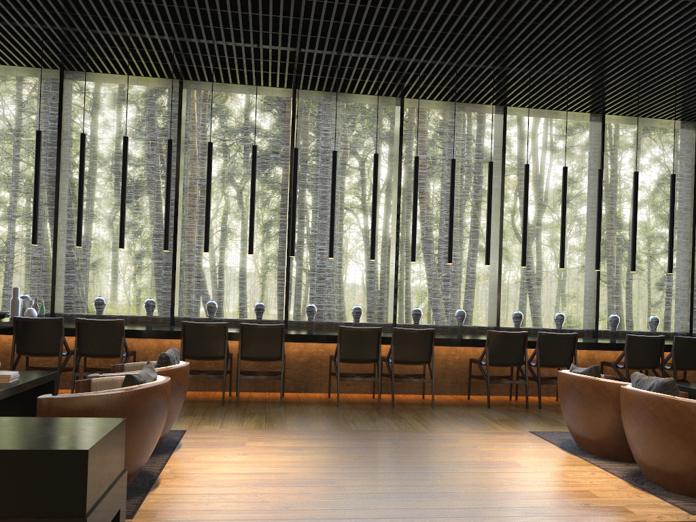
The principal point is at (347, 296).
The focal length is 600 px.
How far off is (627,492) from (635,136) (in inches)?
271

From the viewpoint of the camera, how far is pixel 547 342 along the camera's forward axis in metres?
6.56

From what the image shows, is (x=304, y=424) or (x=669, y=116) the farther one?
(x=669, y=116)

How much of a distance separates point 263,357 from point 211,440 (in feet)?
5.67

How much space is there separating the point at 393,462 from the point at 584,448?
5.19 feet

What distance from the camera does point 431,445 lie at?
15.1 feet

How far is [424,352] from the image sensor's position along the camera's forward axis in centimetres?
641

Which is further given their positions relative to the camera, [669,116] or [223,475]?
[669,116]

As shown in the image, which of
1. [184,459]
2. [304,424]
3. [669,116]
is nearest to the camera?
[184,459]

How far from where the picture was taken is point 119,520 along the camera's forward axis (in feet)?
8.62

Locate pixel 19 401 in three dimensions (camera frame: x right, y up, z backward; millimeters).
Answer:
(-2258, -720, -4135)

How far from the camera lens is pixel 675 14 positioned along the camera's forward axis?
5.86 m

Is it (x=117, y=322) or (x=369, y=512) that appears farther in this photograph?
(x=117, y=322)

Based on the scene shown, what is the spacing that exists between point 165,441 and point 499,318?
5.46m

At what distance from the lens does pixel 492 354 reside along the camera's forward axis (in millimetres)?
6516

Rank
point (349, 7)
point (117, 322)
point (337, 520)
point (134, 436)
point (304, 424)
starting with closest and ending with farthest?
point (337, 520) → point (134, 436) → point (304, 424) → point (117, 322) → point (349, 7)

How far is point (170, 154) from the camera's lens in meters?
6.80

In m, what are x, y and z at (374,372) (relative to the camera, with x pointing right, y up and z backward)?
(0.29, -0.85, -6.74)

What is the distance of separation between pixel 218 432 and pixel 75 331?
2491 millimetres

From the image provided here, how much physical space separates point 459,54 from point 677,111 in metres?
3.80

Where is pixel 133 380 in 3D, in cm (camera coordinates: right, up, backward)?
(-115, -45, -323)

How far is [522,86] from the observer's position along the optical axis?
7905mm

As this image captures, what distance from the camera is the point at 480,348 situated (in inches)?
286
